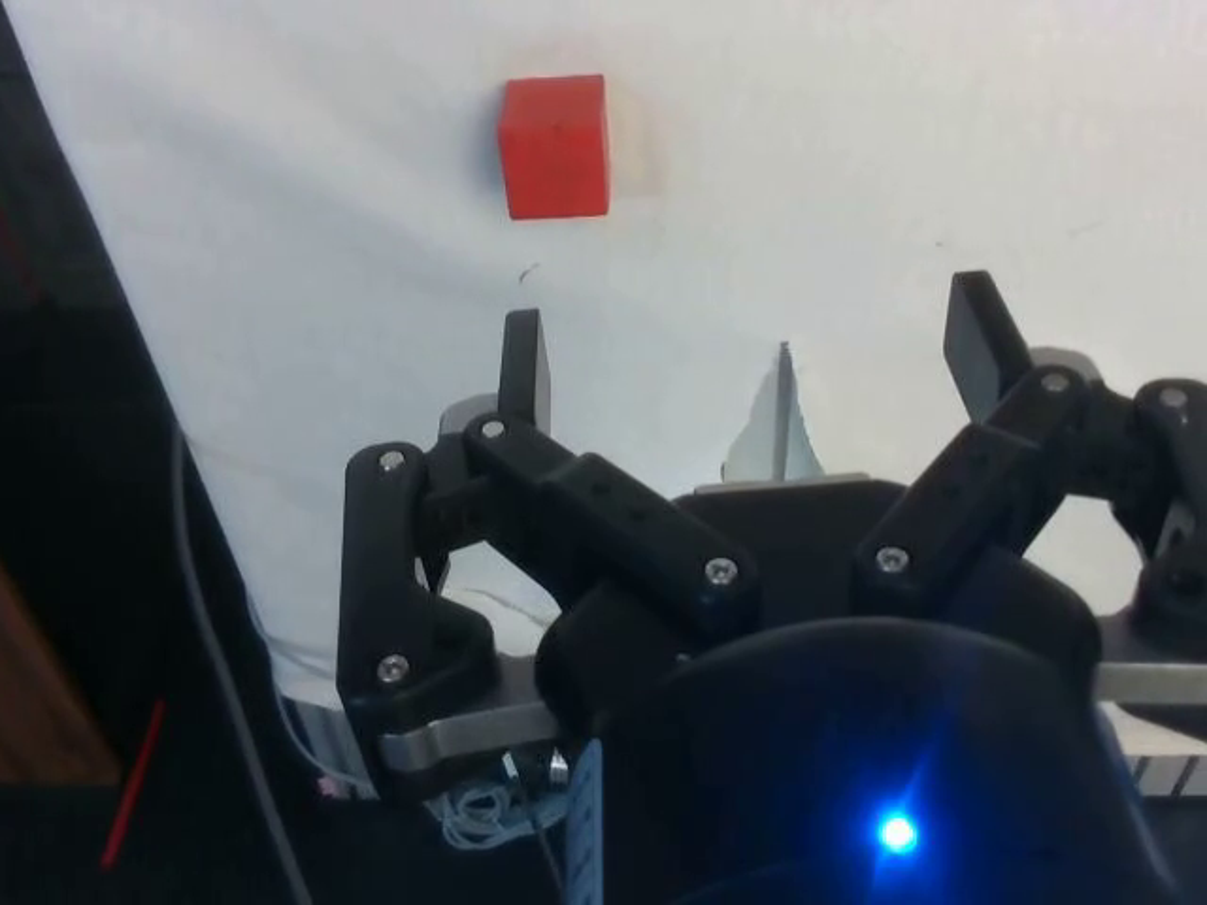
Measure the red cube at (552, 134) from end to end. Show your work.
Real size ≈ 6.8 cm
Opposite edges: (549, 77), (557, 218)
Size in the image = √((557 - 549)² + (218 - 77)²) = 141 px
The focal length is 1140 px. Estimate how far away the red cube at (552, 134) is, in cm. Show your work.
Depth = focal length · real size / size in the image = 1140 · 6.8 / 141 = 55.0 cm
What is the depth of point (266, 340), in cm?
68.4
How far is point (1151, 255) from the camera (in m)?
0.626
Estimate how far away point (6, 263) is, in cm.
152.5
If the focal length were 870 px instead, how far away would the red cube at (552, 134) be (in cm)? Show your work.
Depth = focal length · real size / size in the image = 870 · 6.8 / 141 = 42.0 cm
